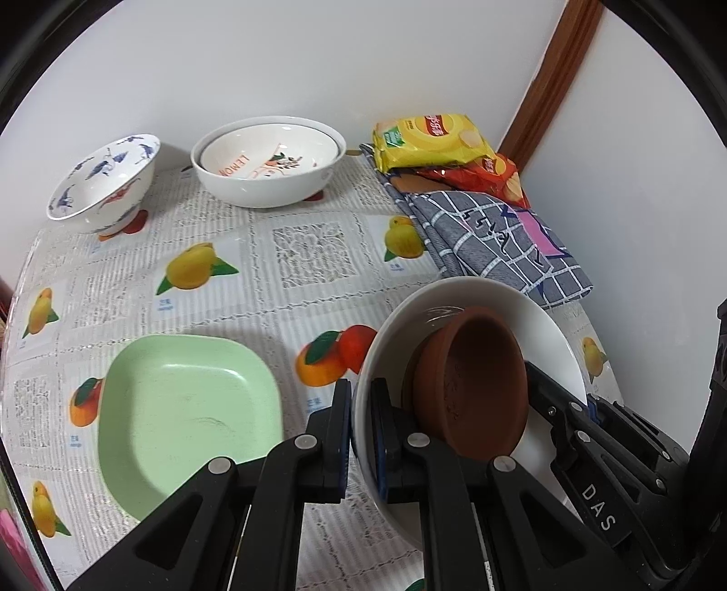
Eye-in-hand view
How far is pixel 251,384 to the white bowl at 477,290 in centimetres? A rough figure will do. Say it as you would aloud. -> Seventeen centimetres.
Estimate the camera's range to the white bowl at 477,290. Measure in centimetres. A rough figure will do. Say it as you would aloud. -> Twelve centimetres.
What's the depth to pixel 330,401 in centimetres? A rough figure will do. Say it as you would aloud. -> Twenty-two centimetres.
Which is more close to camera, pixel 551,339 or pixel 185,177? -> Pixel 551,339.
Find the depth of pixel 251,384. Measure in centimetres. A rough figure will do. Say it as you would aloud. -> Nineteen centimetres.
